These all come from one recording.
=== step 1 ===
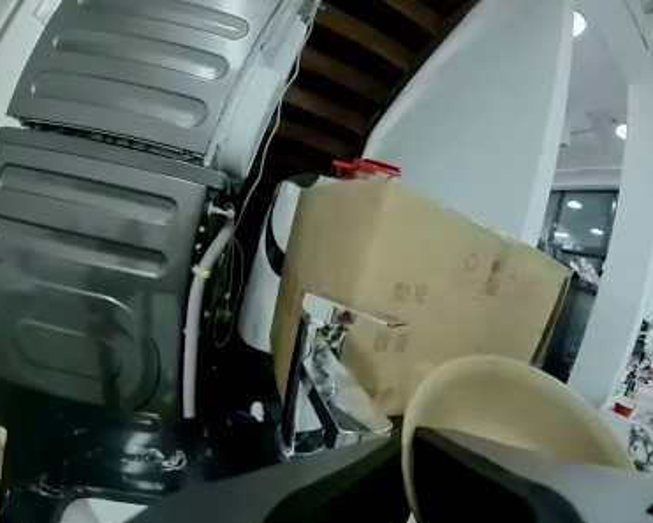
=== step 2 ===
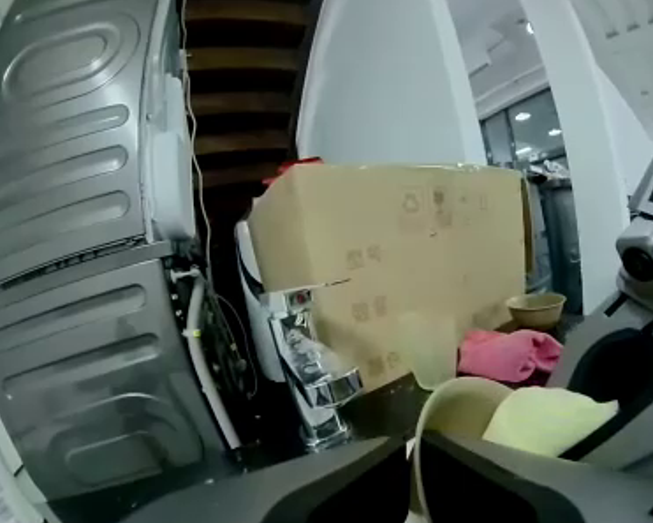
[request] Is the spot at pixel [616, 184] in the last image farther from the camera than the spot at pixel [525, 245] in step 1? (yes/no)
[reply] Yes
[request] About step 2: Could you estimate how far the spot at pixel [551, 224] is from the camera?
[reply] 47.5 inches
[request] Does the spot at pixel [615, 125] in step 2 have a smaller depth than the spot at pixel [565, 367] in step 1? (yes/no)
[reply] Yes
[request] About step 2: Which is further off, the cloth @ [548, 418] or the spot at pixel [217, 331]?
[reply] The spot at pixel [217, 331]
